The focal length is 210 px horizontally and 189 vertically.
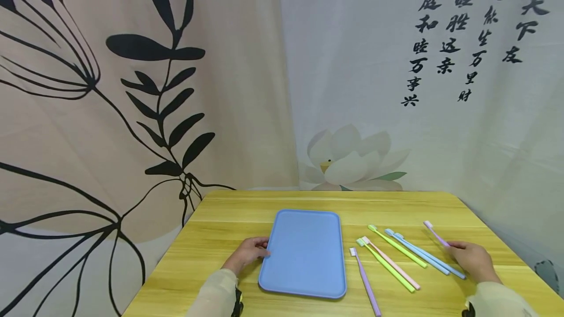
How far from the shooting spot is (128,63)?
54.0 centimetres

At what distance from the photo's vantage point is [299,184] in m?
0.87

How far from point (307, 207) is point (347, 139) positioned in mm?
311

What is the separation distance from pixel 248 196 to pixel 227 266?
1.249 ft

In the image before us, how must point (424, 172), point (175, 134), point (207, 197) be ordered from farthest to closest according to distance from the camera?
1. point (207, 197)
2. point (424, 172)
3. point (175, 134)

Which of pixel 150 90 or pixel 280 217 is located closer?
pixel 150 90

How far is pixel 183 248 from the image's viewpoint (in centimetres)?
63.6

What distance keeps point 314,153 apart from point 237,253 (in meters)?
0.44

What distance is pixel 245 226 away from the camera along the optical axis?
28.12 inches

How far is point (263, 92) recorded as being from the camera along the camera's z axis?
2.156 feet

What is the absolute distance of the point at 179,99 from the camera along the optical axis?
2.191 ft

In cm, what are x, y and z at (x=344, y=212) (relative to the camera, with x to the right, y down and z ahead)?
(20.7, 21.3, 74.7)

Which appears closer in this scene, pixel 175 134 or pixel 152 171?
pixel 152 171

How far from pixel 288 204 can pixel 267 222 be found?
0.399ft

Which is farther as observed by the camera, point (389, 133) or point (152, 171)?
point (389, 133)

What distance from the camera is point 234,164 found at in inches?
32.70

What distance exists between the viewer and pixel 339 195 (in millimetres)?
848

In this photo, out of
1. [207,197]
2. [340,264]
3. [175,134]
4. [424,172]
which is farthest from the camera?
[207,197]

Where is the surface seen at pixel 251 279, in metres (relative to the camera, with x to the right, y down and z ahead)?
(-0.087, 0.345, 0.543)

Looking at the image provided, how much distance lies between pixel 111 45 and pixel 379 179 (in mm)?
946

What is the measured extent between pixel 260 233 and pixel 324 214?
0.23 meters

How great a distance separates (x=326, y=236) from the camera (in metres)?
0.65

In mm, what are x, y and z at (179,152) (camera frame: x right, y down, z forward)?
(-367, -23, 730)
